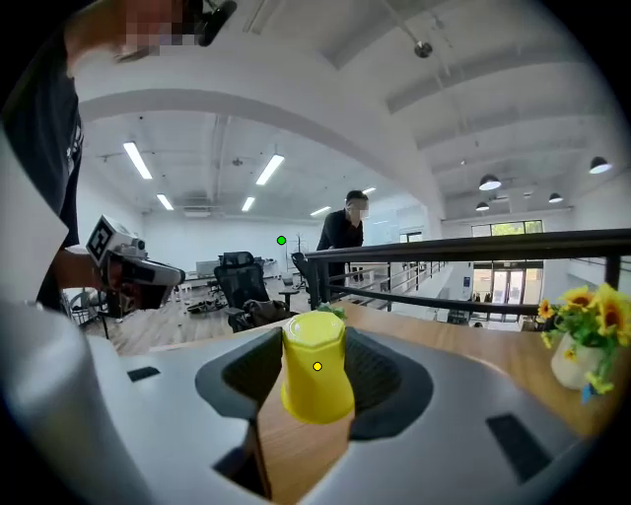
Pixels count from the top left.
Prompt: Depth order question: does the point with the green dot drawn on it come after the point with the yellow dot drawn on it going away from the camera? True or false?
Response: true

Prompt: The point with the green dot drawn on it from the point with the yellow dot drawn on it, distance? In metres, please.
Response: 6.58

